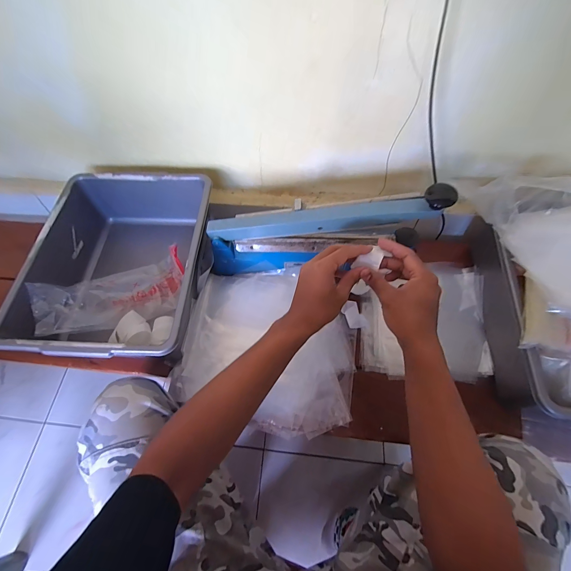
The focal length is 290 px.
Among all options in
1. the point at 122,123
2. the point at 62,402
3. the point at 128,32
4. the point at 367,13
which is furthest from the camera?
the point at 62,402

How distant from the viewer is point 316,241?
566mm

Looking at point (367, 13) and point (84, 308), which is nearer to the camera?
point (367, 13)

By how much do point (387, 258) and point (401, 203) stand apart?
0.114 meters

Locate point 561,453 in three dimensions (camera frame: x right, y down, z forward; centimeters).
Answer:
(43.6, 26.8, 46.9)

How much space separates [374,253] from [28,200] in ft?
3.358

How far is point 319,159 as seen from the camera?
60.3 centimetres

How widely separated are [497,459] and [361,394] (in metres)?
0.200

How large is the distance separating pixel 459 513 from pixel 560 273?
0.365 meters

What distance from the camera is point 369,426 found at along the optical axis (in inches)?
19.18

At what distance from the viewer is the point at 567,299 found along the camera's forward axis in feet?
1.398

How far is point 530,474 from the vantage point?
13.41 inches

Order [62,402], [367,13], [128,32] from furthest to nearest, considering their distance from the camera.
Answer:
1. [62,402]
2. [128,32]
3. [367,13]

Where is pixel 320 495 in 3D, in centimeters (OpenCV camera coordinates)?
(8.2, 49.4, 65.8)

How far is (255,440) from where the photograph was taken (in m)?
0.717

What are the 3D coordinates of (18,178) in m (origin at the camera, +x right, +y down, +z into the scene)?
(-0.766, -0.306, 0.797)

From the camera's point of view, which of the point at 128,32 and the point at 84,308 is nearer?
the point at 128,32

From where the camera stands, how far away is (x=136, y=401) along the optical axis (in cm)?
38.7

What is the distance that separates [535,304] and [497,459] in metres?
0.224

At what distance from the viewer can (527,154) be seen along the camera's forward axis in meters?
0.557

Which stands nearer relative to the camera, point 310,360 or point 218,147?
point 310,360

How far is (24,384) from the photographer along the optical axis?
0.781 meters

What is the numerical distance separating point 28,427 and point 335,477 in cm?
83.9
